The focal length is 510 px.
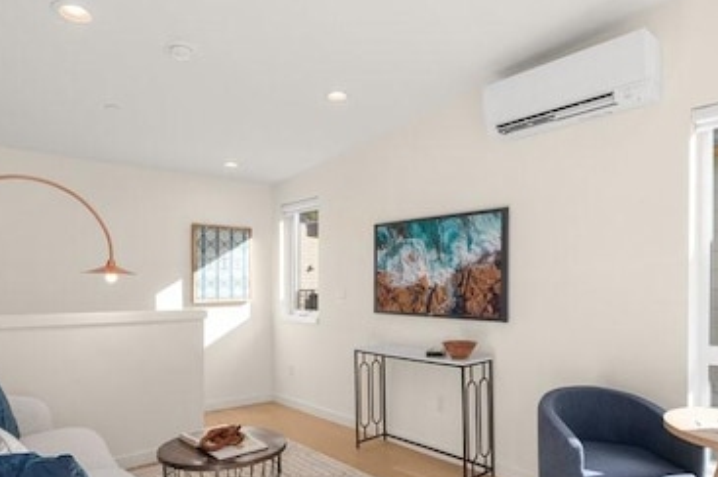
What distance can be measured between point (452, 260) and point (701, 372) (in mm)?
1638

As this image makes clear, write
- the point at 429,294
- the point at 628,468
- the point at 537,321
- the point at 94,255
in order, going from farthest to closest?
the point at 94,255 > the point at 429,294 > the point at 537,321 > the point at 628,468

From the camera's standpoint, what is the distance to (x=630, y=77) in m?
2.58

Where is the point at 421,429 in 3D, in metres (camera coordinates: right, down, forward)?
(0.49, 1.47, 3.77)

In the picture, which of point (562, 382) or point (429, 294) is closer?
point (562, 382)

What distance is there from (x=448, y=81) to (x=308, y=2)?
1.22 meters

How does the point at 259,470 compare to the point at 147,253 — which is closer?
the point at 259,470

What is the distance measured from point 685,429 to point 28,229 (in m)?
4.71

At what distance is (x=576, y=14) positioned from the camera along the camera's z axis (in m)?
2.71

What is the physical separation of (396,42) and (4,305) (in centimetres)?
363

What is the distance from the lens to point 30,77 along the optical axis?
10.5 ft

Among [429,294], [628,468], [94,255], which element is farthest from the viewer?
[94,255]

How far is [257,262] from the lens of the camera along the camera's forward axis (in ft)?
18.2

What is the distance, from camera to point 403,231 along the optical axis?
3979mm

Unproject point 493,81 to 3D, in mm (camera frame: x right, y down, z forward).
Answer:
(883, -999, 3412)

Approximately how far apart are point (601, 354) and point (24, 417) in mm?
3241

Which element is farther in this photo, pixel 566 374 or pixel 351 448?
pixel 351 448

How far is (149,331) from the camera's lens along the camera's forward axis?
146 inches

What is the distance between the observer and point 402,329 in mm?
4000

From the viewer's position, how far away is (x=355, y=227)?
4546mm

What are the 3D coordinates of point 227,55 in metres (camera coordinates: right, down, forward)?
(-0.72, -1.00, 3.01)

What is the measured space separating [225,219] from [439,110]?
258 centimetres

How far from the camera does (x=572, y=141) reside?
3.00m
